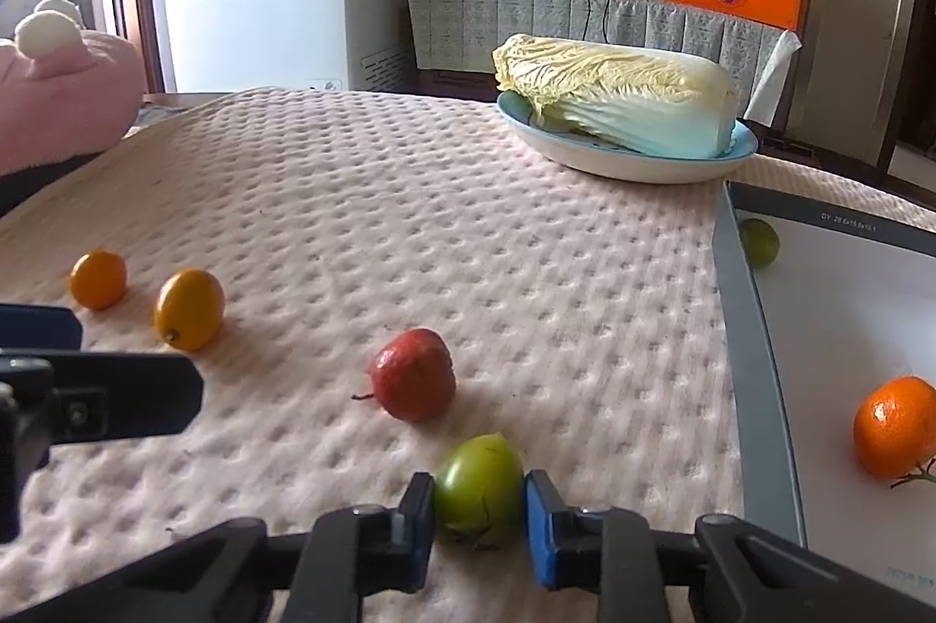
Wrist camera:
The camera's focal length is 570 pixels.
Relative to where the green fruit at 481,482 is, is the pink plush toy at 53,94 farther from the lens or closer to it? Farther
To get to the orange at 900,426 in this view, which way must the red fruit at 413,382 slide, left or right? Right
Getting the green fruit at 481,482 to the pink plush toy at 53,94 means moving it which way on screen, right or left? Left
